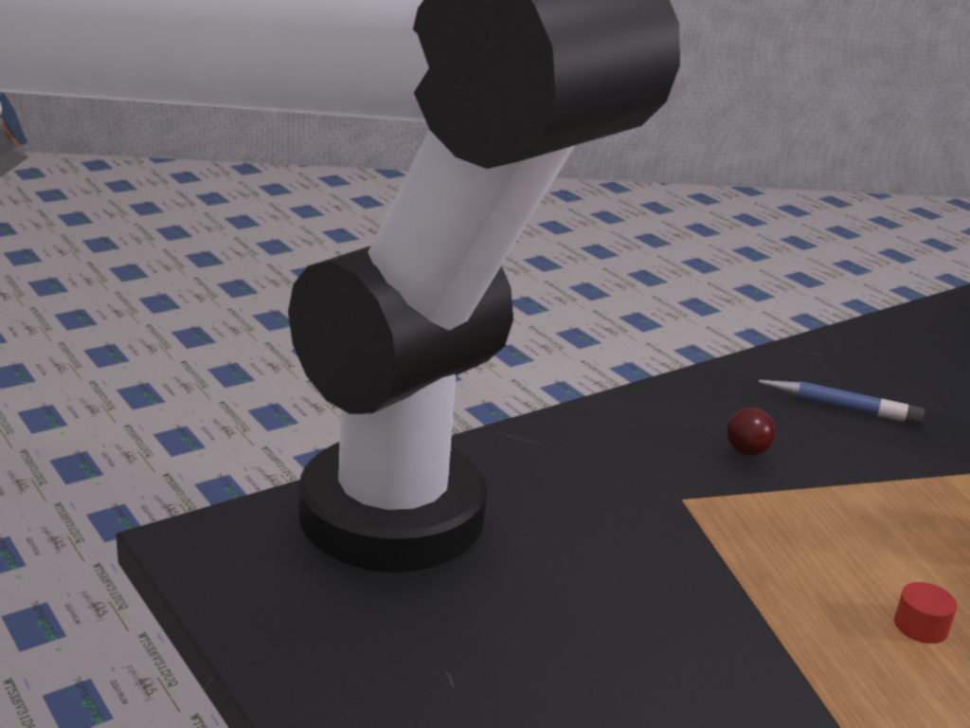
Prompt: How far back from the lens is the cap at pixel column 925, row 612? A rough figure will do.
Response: 79 centimeters

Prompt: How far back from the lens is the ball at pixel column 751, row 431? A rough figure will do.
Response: 98 centimeters

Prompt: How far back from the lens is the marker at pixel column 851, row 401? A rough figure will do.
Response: 108 centimeters

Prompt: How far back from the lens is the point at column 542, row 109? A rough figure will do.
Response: 60 centimeters

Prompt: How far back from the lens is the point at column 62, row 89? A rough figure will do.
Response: 76 centimeters

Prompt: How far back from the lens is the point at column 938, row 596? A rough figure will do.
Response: 81 centimeters

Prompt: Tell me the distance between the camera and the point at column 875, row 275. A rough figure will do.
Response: 310 centimeters

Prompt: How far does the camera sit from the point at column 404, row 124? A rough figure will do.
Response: 348 centimeters

